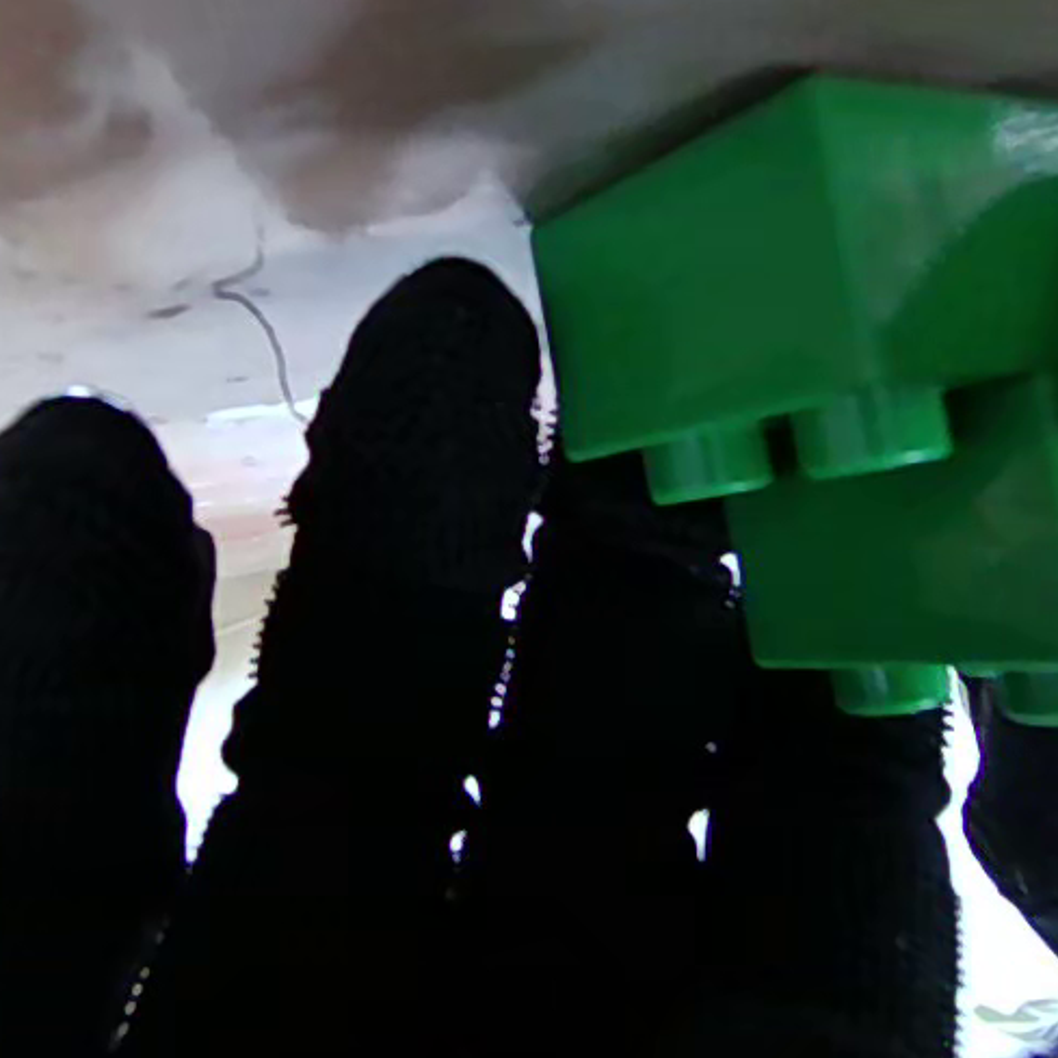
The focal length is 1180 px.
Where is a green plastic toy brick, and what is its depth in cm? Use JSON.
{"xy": [821, 291], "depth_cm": 7.2}
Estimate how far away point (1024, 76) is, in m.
0.080
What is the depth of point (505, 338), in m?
0.087
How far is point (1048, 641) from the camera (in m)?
0.077
